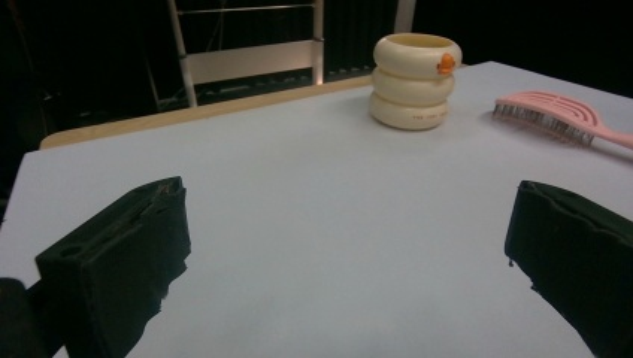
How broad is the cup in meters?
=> around 0.098 meters
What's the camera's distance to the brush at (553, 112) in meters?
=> around 0.377 meters
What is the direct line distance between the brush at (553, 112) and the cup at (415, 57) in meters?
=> around 0.178 meters
